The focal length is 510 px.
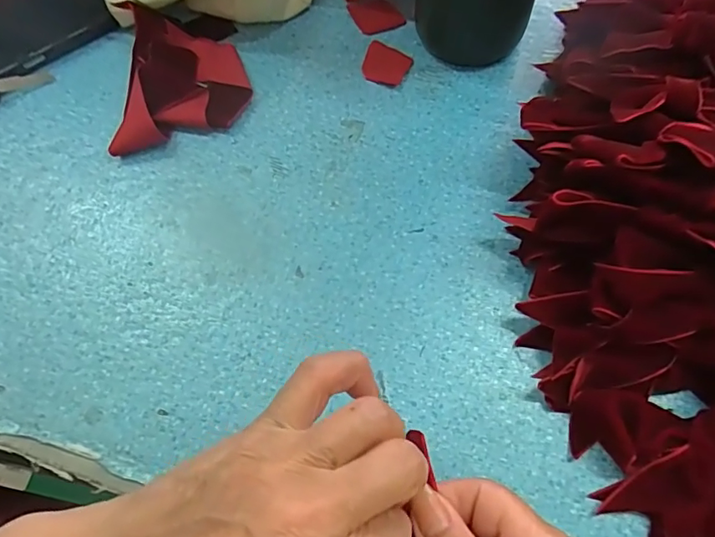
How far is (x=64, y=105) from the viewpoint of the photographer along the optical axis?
0.38 m

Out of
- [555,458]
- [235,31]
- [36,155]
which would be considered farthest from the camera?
[235,31]

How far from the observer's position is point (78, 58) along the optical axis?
1.312 ft

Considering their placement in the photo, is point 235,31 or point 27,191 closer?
point 27,191

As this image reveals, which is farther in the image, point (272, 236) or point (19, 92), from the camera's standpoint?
point (19, 92)

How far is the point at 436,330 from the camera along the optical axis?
0.969 ft

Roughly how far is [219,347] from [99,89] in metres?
0.23

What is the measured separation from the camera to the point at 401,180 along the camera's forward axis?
1.110ft

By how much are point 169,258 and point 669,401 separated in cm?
30.5

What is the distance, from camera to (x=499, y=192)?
0.33 metres

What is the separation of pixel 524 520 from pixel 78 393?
9.66 inches

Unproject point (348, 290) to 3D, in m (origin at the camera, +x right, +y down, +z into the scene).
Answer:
(-0.005, 0.014, 0.309)

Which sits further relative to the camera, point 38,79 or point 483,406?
point 38,79

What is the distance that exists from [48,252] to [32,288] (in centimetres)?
2.5

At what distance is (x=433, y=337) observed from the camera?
29.4cm

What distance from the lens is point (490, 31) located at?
14.26 inches

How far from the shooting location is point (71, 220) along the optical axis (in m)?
0.34

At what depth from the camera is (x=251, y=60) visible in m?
0.39

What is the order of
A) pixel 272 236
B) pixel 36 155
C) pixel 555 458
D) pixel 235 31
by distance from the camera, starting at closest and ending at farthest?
pixel 555 458 → pixel 272 236 → pixel 36 155 → pixel 235 31

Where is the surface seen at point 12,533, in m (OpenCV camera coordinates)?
(-0.104, 0.080, 0.153)

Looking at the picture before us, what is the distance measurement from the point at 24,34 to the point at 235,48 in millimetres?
177

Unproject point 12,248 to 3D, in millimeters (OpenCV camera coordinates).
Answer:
(-227, -13, 333)

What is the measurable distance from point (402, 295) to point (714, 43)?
23.1 centimetres
